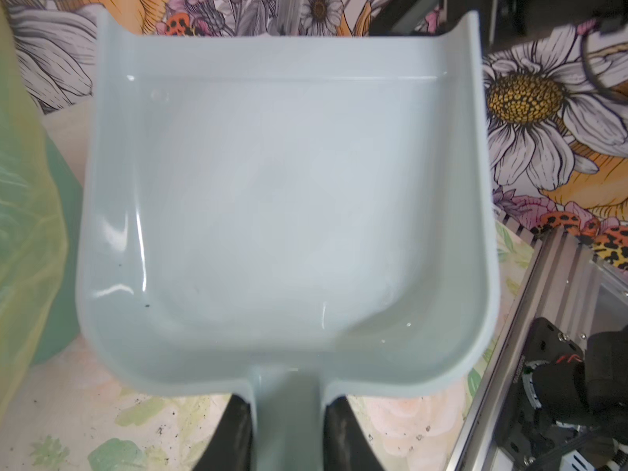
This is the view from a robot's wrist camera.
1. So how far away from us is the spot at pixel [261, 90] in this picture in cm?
9.3 cm
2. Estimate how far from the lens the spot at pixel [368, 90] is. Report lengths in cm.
9.8 cm
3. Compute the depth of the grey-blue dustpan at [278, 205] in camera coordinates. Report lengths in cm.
9.5 cm
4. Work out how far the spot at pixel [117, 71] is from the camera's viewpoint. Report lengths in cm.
8.5 cm
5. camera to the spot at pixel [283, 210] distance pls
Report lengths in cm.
9.5 cm
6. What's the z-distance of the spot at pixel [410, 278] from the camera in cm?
10.2 cm
